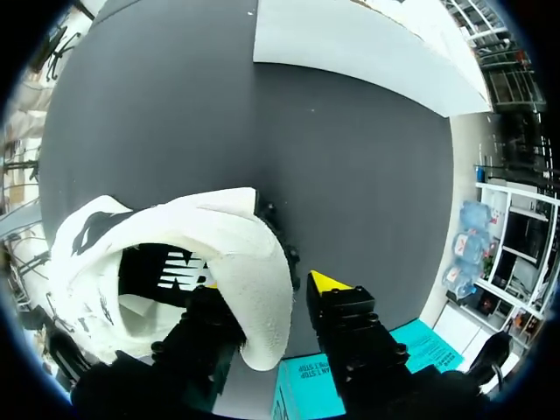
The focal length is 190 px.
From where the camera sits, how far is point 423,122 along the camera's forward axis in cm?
17.5

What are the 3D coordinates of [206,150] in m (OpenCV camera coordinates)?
(-0.063, -0.048, 0.143)

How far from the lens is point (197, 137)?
13.9 cm

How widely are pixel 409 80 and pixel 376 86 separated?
43mm

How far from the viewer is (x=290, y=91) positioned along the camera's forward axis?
145 millimetres

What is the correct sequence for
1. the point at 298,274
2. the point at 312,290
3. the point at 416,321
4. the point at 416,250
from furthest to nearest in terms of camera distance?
the point at 416,321 > the point at 416,250 > the point at 298,274 > the point at 312,290

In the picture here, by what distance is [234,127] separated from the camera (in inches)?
5.65

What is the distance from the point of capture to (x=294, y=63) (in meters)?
0.138

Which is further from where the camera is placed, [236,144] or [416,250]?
[416,250]

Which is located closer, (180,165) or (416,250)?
(180,165)

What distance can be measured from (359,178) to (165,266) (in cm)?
18.5

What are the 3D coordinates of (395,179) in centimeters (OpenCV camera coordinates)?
(12.7, -3.0, 17.8)

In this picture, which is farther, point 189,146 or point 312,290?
point 189,146

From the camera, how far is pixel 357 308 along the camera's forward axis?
73mm

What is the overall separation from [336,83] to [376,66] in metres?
0.047

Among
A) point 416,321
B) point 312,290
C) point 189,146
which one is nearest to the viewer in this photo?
point 312,290

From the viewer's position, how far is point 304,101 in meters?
0.149

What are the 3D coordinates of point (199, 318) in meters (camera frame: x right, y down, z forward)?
(-0.038, 0.052, 0.068)

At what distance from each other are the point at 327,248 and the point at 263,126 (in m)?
0.129

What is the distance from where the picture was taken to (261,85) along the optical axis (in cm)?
14.0

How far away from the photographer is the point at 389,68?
11.7 centimetres

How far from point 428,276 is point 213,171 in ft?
1.129

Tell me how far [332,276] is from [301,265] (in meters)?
0.041
